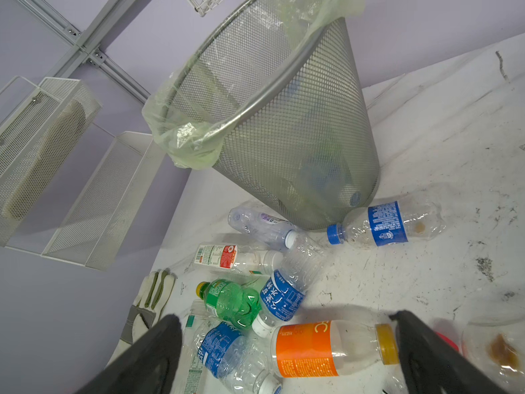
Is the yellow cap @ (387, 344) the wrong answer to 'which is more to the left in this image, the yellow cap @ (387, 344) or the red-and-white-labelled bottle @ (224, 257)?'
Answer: yes
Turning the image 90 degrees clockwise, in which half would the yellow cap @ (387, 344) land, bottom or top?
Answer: bottom
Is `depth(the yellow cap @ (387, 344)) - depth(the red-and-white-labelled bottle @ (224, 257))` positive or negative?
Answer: negative
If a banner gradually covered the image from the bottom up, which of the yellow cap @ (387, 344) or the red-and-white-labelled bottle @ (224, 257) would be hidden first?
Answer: the yellow cap
